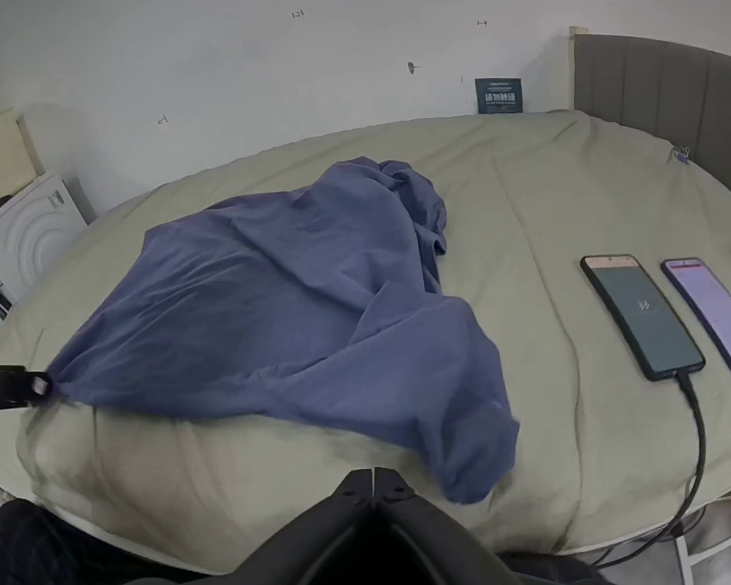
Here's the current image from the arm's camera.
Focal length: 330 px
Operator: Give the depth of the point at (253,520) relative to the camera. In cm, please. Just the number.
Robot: 18.2
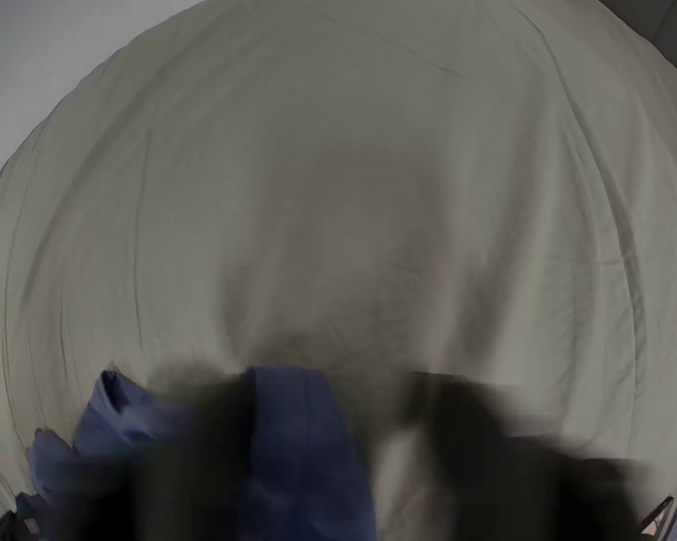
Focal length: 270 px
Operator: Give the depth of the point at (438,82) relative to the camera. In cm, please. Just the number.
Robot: 14.7
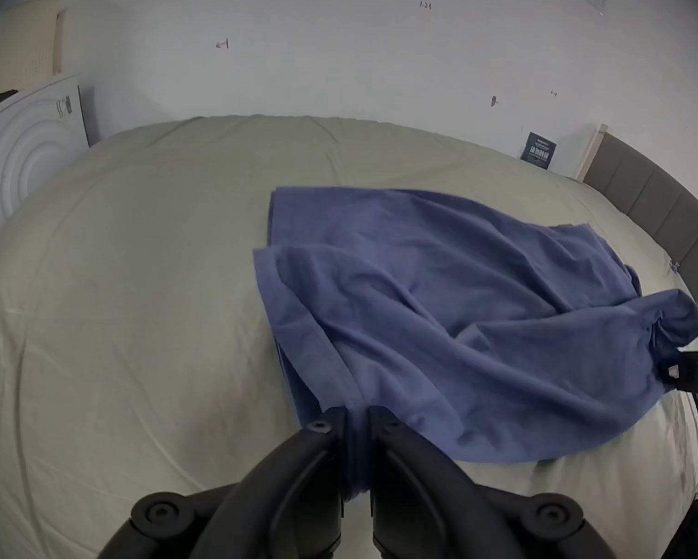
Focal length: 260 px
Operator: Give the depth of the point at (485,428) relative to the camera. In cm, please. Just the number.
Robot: 14.4
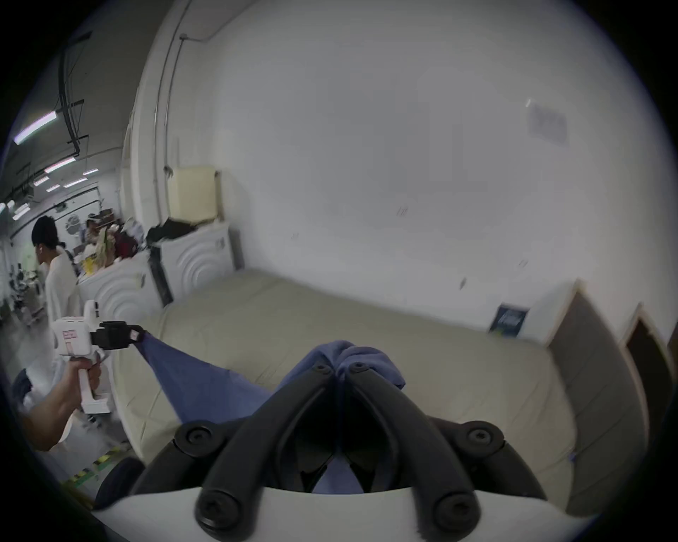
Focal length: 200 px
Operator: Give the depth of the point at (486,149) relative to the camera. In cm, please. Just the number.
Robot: 57.5
